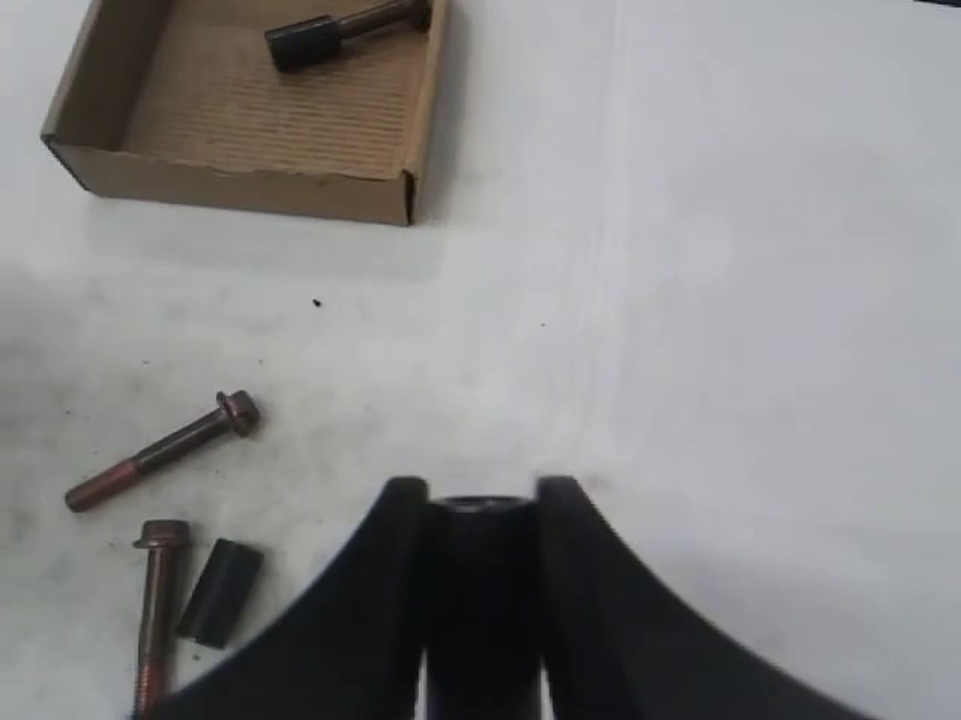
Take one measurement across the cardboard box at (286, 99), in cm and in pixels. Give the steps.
Real size ≈ 15.5 cm
Endpoints: (62, 78), (430, 113)
Apparent size = √((430 − 62)² + (113 − 78)²) = 370 px
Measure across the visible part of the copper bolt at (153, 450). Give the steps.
Real size ≈ 7.3 cm
Endpoints: (70, 490), (254, 403)
Apparent size = √((254 − 70)² + (490 − 403)²) = 204 px
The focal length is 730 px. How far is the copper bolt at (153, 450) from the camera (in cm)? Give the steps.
Depth = focal length × real size ÷ apparent size = 730 × 7.3 ÷ 204 = 26.1 cm
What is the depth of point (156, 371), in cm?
30.2
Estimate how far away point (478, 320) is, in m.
0.315
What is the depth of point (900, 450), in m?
0.296
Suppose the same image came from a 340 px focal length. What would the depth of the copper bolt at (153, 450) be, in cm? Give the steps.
Depth = focal length × real size ÷ apparent size = 340 × 7.3 ÷ 204 = 12.2 cm
